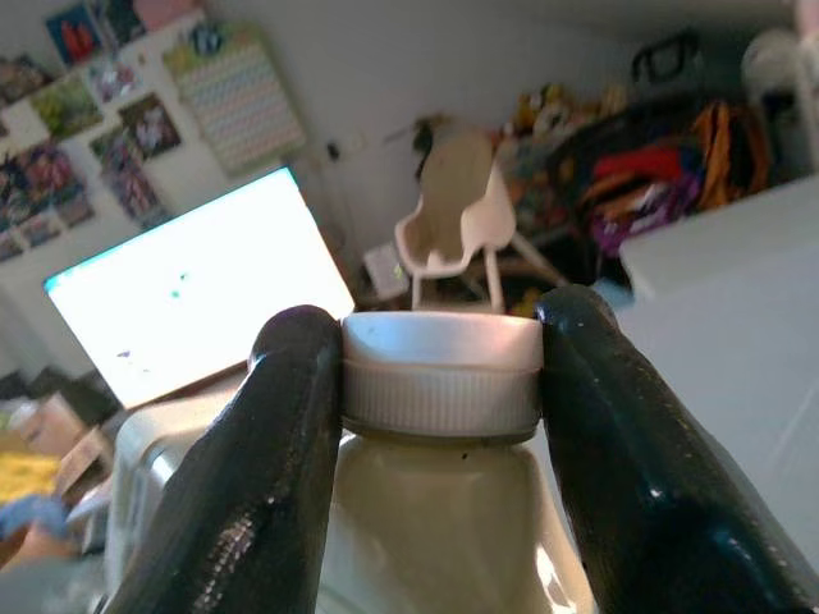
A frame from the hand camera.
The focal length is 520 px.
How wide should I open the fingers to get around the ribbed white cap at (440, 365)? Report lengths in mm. I'd say 21 mm.
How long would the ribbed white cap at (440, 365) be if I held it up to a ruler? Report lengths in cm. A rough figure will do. I'd say 3 cm.
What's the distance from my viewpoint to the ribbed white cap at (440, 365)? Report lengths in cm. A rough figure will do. Approximately 8 cm.
